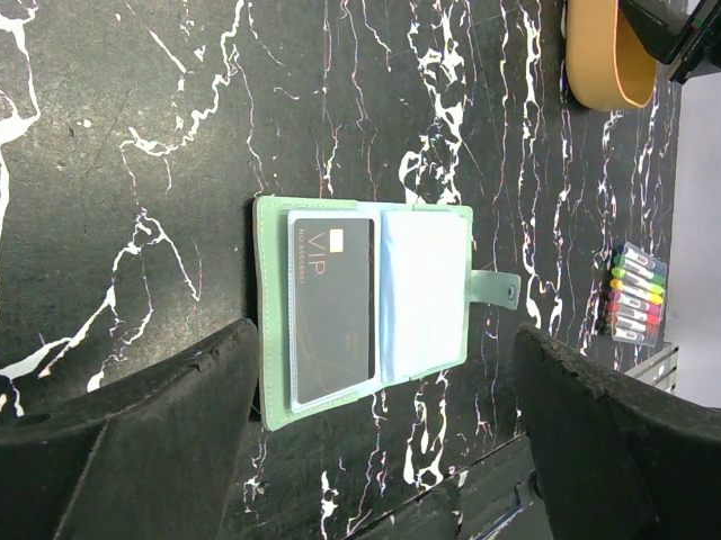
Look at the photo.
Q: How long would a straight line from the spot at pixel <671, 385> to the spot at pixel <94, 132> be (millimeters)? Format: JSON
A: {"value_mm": 786}
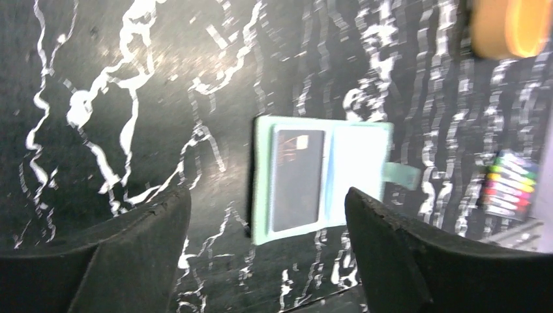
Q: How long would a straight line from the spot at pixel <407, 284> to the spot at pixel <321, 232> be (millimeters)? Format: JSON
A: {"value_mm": 201}
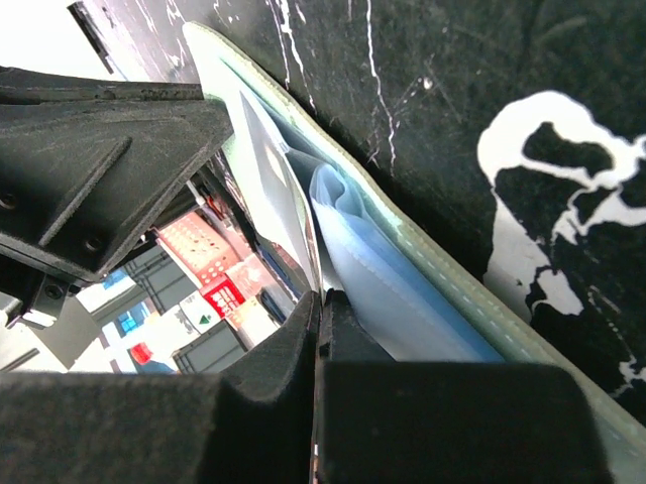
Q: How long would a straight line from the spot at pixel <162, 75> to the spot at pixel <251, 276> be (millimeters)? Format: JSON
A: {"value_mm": 503}
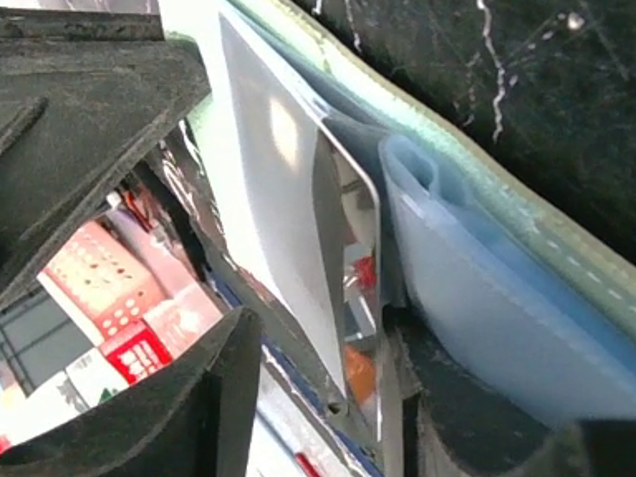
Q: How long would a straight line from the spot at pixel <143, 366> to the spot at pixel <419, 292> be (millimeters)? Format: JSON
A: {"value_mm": 635}
